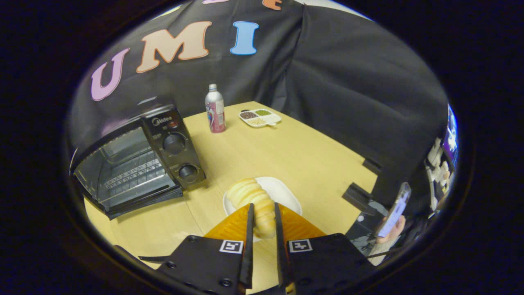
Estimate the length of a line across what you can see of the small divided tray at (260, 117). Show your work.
Actual size ≈ 16.2 cm
Opposite edges: (241, 119), (279, 116)
Apparent size = sqrt((279 - 241)^2 + (119 - 116)^2) = 38 px
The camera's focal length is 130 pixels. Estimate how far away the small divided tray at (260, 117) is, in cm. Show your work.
Depth = focal length * actual size / apparent size = 130 * 16.2 / 38 = 55.4 cm
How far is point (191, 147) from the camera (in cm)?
20.7
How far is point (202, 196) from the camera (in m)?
0.26
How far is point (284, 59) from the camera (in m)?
0.66
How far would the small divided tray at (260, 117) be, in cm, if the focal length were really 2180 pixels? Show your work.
Depth = focal length * actual size / apparent size = 2180 * 16.2 / 38 = 929.4 cm
